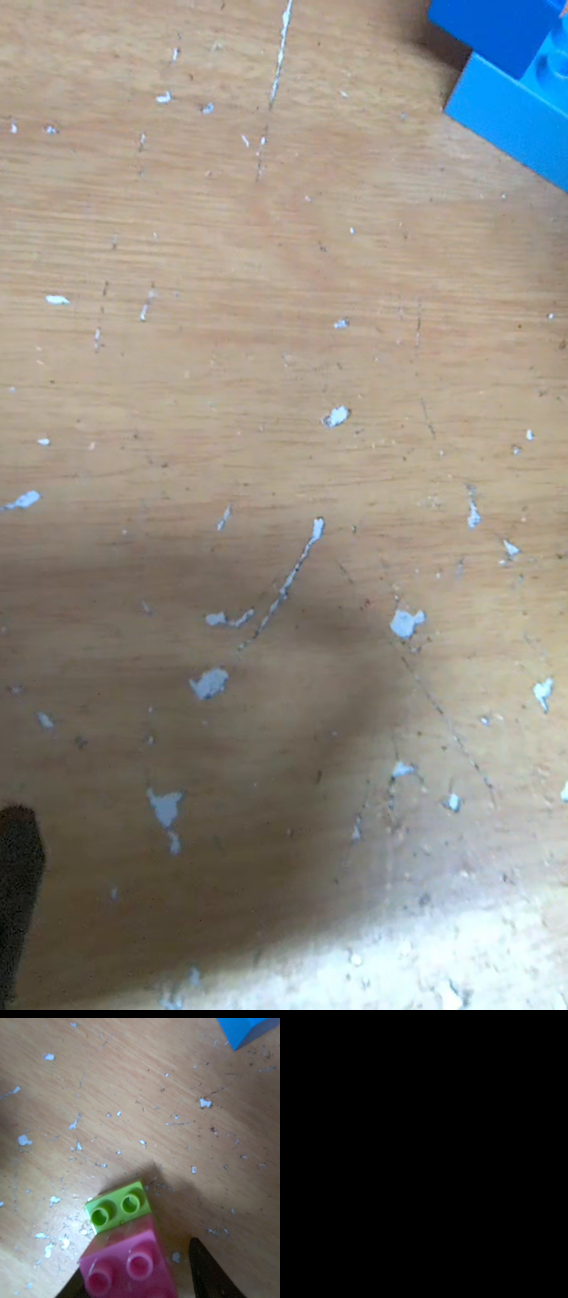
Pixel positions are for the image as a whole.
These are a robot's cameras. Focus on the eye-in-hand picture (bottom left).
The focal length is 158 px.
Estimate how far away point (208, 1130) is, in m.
0.098
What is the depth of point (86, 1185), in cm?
10.0
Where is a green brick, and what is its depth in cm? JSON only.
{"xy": [118, 1206], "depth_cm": 8.3}
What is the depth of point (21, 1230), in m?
0.101
